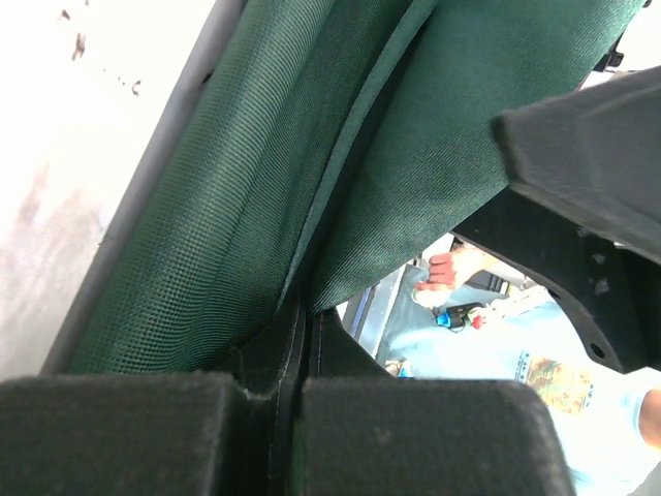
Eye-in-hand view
- Camera-to-spot at x=242, y=320 range? A rough figure will do. Use a full sentence.
- From where the picture was taken, the spot at x=242, y=320 is about 4 inches away.
- What's the front-to-back distance from the spot at x=191, y=157 to the spot at x=270, y=292, relative to the camera? A rough figure will do. Use a full sentence.
- From the viewpoint, the spot at x=270, y=292 is farther than the spot at x=191, y=157 by approximately 2 inches.
- Is the spot at x=317, y=169 further back in the scene than the spot at x=604, y=306?
- no
- depth from camera for the spot at x=397, y=34
A rough figure will do. Use a full sentence.
- From the viewpoint of this photo, the spot at x=397, y=34 is 4 inches away.
- What's the camera depth reading for the spot at x=528, y=38? A rough figure will do. Use a full sentence.
- From the viewpoint of this photo, the spot at x=528, y=38 is 4 inches away.
